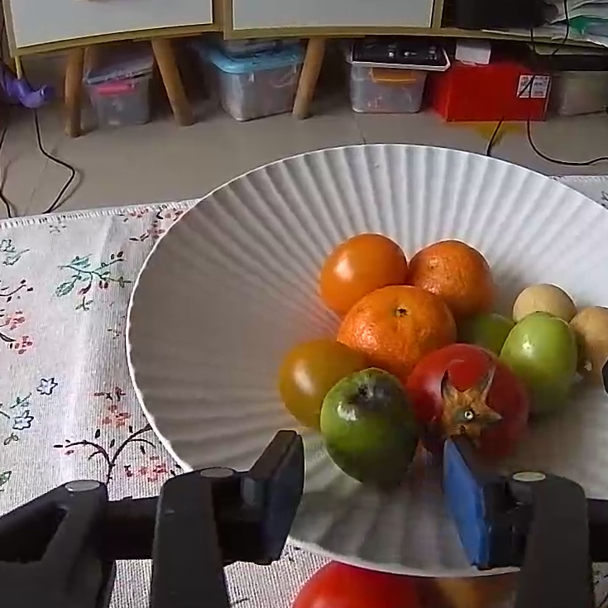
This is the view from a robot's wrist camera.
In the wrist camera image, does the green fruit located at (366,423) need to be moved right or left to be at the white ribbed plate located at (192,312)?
left
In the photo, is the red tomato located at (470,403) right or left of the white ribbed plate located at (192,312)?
right
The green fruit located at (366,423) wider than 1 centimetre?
Yes
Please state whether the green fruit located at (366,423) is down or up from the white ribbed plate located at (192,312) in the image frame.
down
